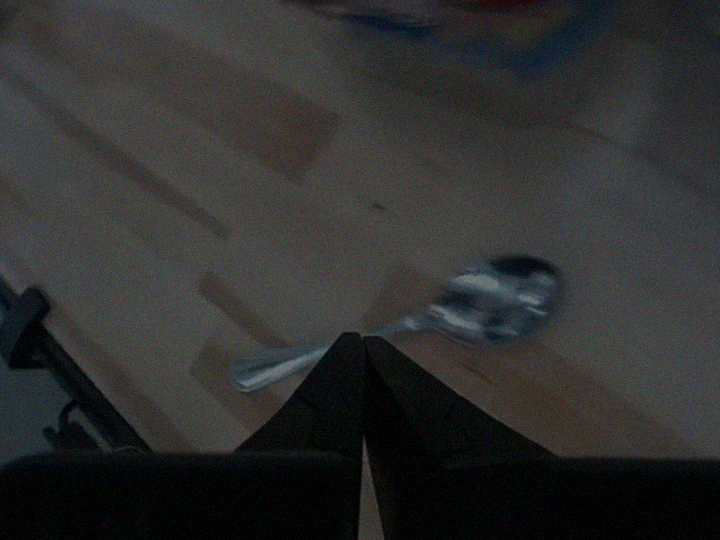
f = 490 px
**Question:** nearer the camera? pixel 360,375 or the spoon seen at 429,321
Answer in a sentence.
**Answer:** Pixel 360,375 is nearer the lens.

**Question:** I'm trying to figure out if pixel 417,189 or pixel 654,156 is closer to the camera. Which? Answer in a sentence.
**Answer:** That would be pixel 654,156.

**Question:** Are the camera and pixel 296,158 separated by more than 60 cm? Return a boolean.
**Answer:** False

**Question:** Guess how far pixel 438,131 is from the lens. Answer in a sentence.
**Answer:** That's 25.6 cm.

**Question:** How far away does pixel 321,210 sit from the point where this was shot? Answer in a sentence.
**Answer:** That's 27.3 cm.

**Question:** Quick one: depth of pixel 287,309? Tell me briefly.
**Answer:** Close to 27.2 cm.

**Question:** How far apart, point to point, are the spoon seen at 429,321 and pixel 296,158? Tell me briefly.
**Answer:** Around 12.4 cm, point to point.

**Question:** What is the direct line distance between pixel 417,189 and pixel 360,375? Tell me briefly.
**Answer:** Around 18.6 cm, point to point.

